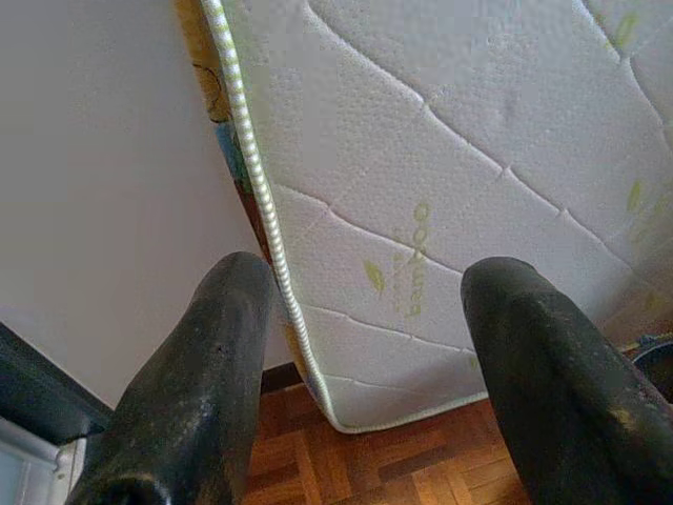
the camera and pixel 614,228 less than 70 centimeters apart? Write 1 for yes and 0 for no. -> 1
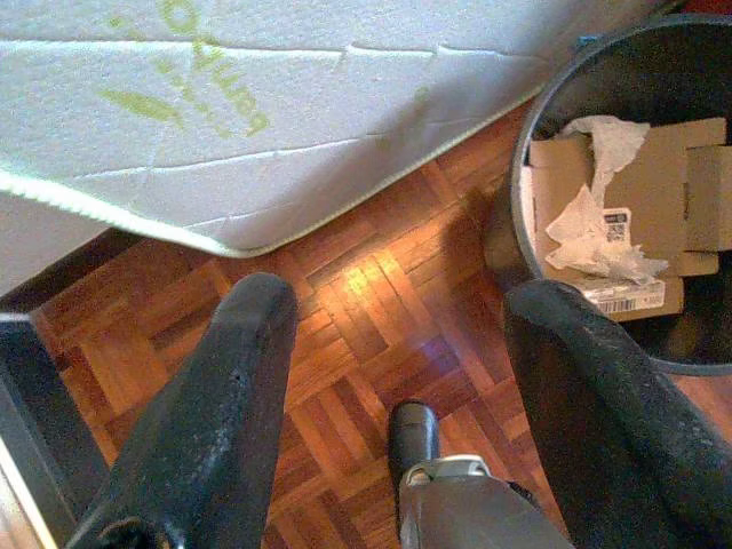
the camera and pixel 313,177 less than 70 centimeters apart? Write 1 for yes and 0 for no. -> 1
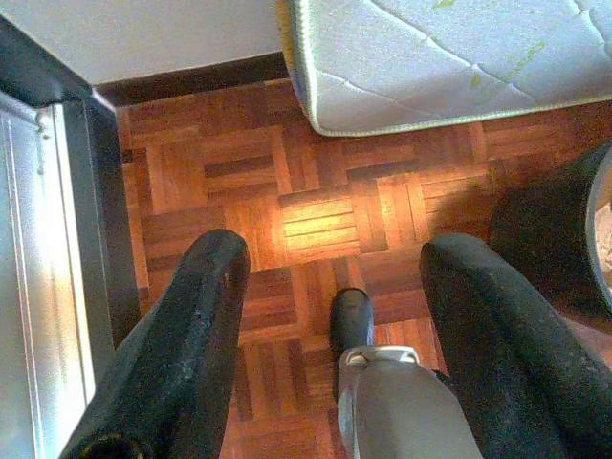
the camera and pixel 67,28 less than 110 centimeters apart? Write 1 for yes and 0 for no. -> 1
